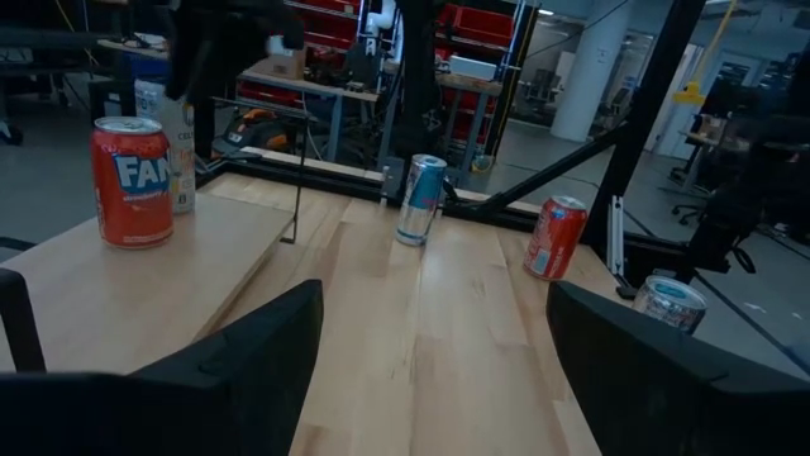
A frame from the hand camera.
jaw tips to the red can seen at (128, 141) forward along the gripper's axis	27.6 centimeters
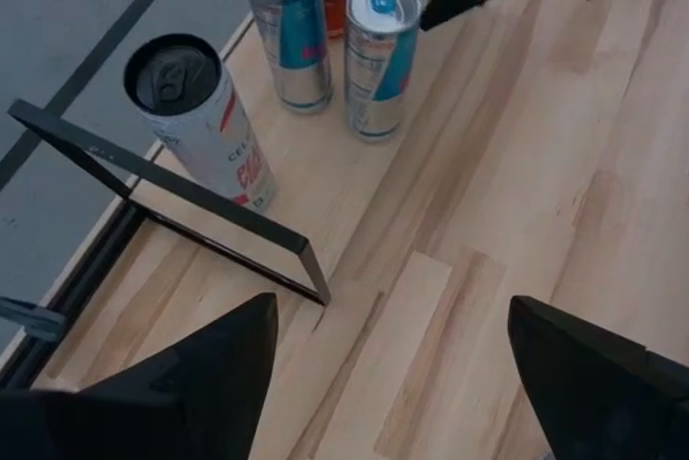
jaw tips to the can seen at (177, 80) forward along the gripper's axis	15.7 centimeters
